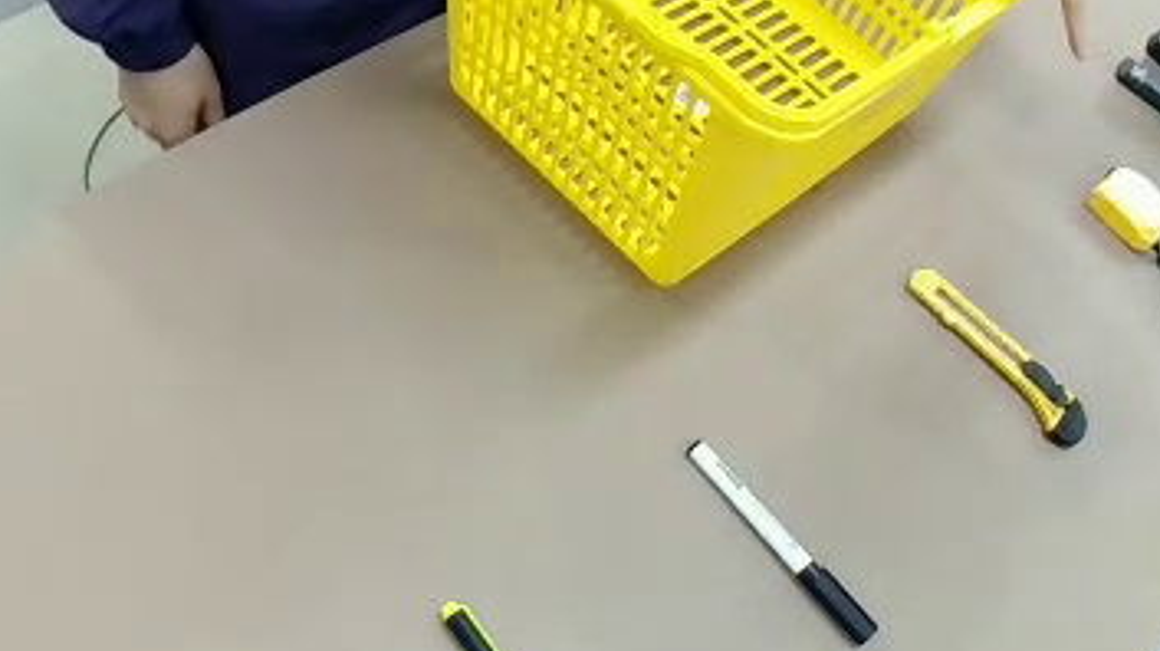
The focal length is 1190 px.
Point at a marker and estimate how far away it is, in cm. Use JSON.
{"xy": [816, 580], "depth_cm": 58.8}
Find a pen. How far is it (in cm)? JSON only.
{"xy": [468, 629], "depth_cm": 54.3}
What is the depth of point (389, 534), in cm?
56.8
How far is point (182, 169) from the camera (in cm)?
64.9
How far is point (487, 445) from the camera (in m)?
0.600
